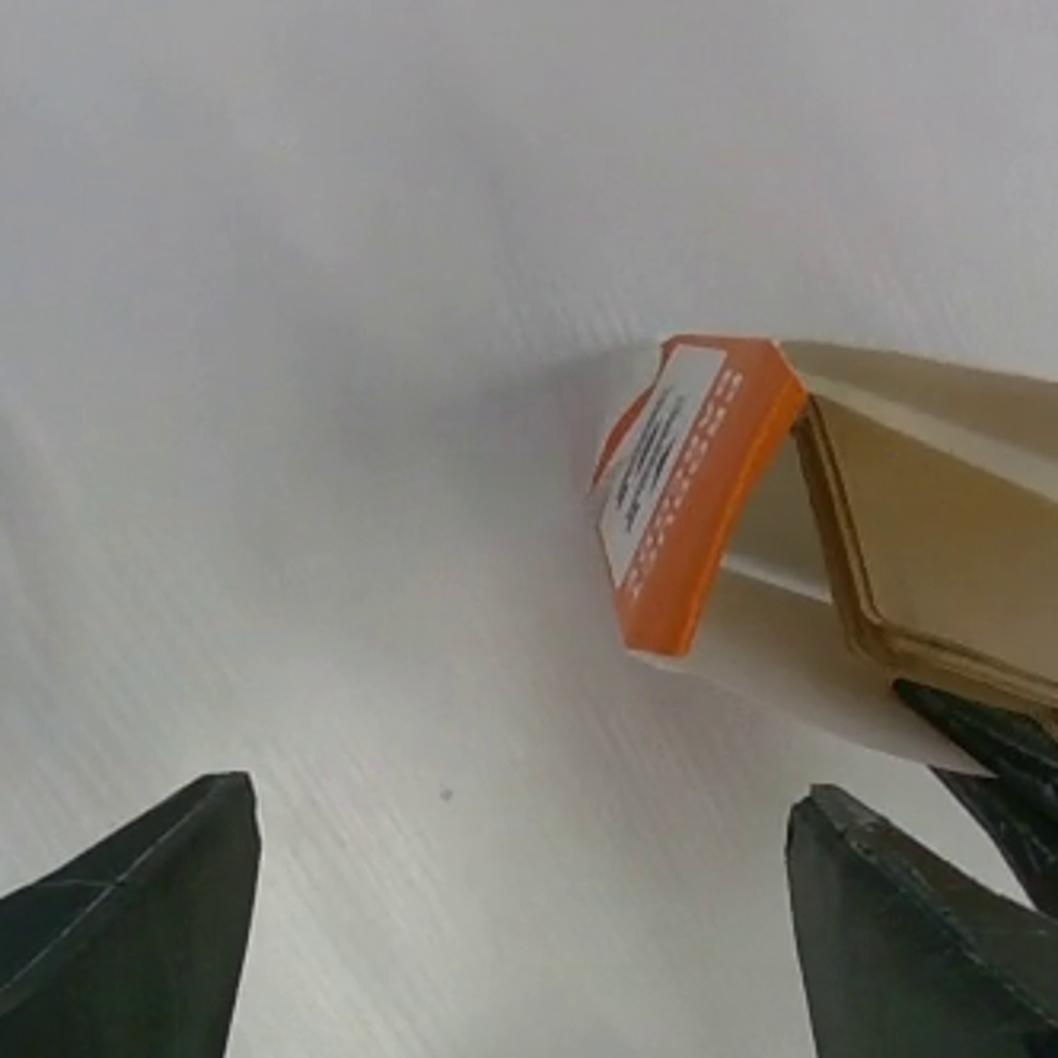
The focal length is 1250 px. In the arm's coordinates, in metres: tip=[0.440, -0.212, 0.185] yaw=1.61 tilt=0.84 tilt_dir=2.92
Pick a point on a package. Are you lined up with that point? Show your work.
Package: pixel (976, 559)
Spot straight below the gripper: (340, 692)
Gap right in the picture ≈ 0.103 m
Gap up in the picture ≈ 0.032 m
Picture right, in the arm's axes = (cos(yaw), sin(yaw)) = (cos(1.61), sin(1.61)) = (-0.039, 0.999)
Picture up, in the arm's axes = (-sin(yaw), cos(yaw)) = (-0.999, -0.039)
Move = gap right * picture right + gap up * picture up = 0.103 * (-0.039, 0.999) + 0.032 * (-0.999, -0.039) = (-0.036, 0.102) m
New position = tip + move = (0.440, -0.212) + (-0.036, 0.102) = (0.404, -0.110) m
Length of the move = sqrt((-0.036)^2 + 0.102^2) = 0.108 m
Lined up (within 0.02 m)? 0.108 >= 0.02, so no
